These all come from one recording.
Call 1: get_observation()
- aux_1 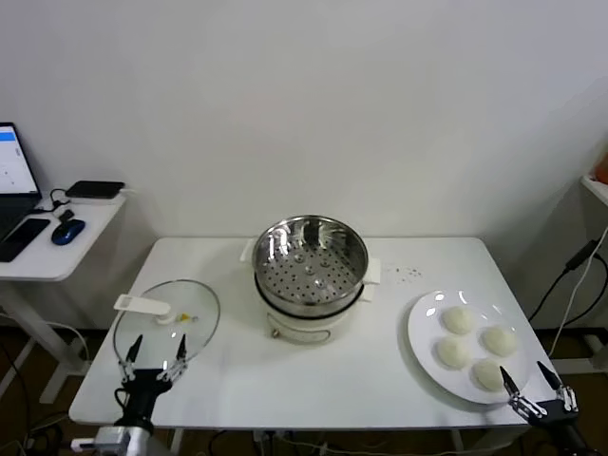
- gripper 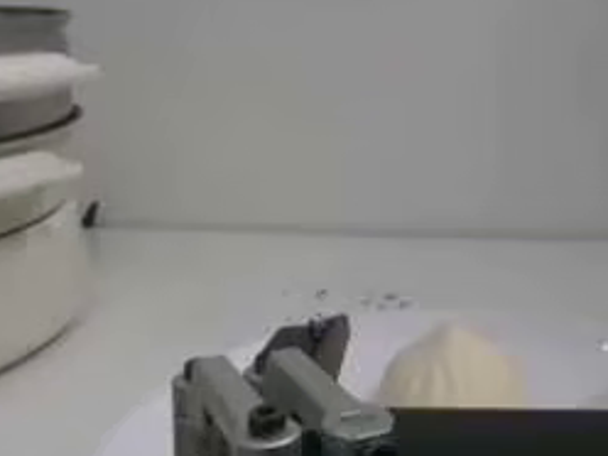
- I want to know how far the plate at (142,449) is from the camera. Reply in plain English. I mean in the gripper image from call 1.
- Relative to the camera, the plate at (142,449) sits at a depth of 42.4 centimeters.
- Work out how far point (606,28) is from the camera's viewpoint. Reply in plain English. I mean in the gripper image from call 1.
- The distance between the lens and point (606,28) is 68.3 centimeters.
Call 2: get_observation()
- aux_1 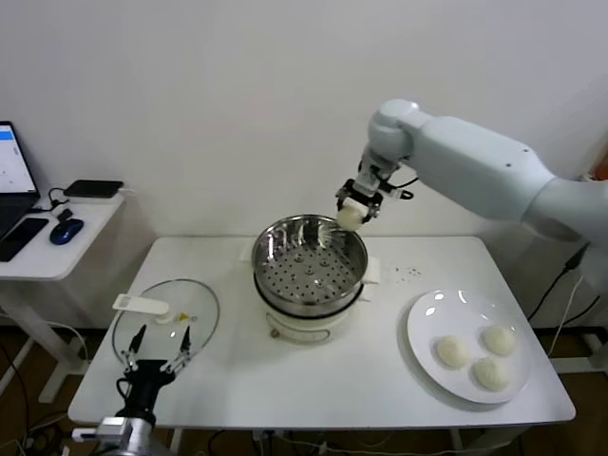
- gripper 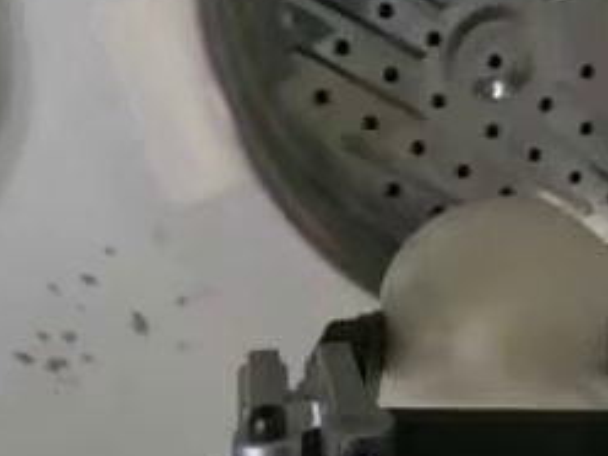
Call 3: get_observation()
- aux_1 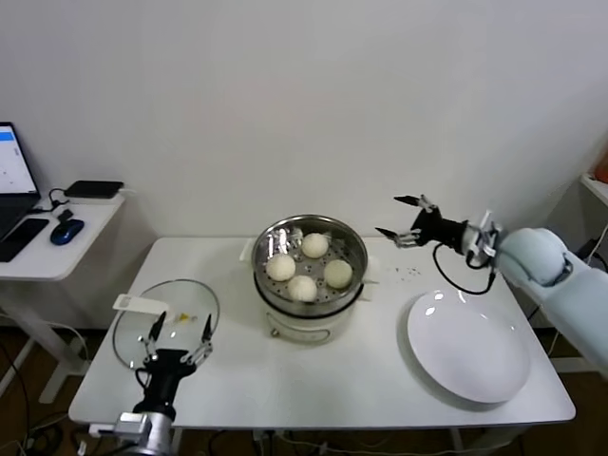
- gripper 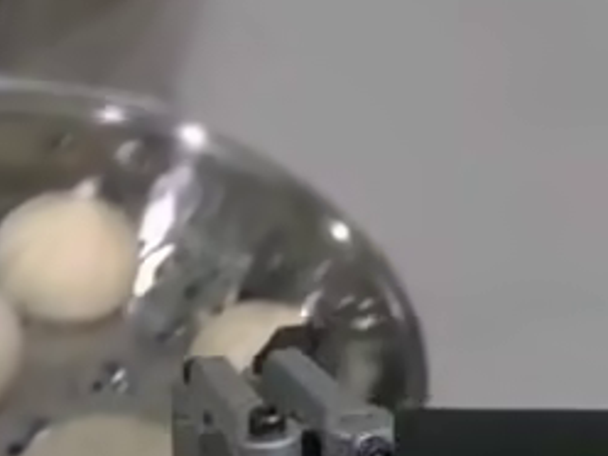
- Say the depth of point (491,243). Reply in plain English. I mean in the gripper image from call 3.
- In camera coordinates, point (491,243) has a depth of 60.0 centimeters.
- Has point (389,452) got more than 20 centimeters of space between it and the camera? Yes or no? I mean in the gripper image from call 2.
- No
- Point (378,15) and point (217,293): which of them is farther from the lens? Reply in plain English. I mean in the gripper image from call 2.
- Of point (378,15) and point (217,293), the one sitting further away is point (217,293).
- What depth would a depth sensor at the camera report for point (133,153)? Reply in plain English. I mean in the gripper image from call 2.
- The camera depth at point (133,153) is 50.4 centimeters.
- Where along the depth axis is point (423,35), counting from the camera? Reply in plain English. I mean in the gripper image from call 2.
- Point (423,35) is at a depth of 34.3 centimeters.
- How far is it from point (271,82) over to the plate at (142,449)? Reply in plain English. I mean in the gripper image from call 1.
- Straight-line distance, point (271,82) to the plate at (142,449): 43.2 centimeters.
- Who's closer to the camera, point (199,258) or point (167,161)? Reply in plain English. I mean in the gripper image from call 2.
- Between point (167,161) and point (199,258), the nearer to the camera turns out to be point (167,161).
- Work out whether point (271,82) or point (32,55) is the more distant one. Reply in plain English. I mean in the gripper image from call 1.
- Looking at point (271,82) and point (32,55), the one further back is point (271,82).
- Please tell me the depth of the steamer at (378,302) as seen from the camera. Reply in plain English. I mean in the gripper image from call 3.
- Seen from the camera, the steamer at (378,302) lies at a depth of 45.4 centimeters.
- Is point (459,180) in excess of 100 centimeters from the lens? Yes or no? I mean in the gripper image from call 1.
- No
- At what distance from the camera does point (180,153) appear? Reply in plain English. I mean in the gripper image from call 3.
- The distance between the lens and point (180,153) is 52.2 centimeters.
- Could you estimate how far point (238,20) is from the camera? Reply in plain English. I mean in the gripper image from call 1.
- The camera sees point (238,20) at a depth of 77.3 centimeters.
